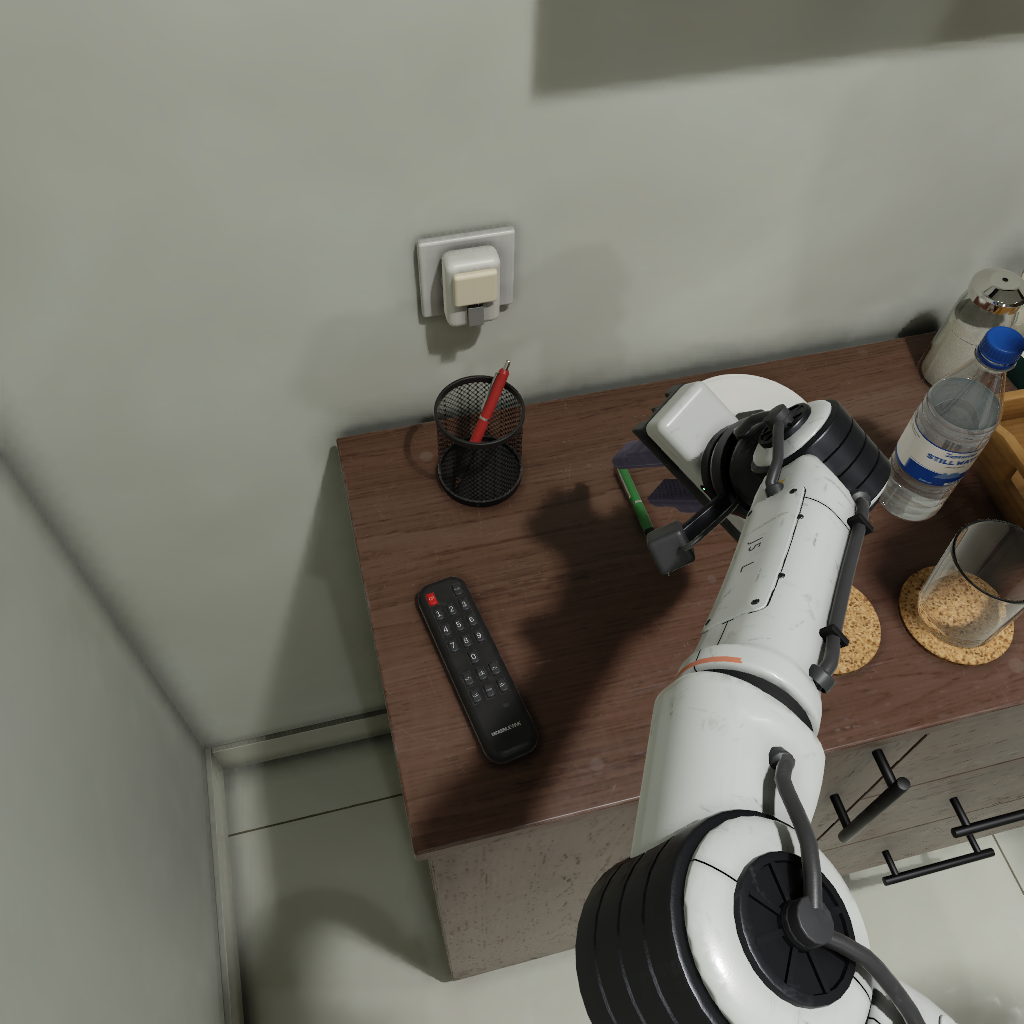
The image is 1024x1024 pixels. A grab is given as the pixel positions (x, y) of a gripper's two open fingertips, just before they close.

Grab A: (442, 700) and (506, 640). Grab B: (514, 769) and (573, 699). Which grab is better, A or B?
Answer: A

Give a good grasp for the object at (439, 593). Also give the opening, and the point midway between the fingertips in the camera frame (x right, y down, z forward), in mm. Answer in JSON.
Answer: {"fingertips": [[438, 683], [510, 654]], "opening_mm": 67, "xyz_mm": [-32, 134, 810]}

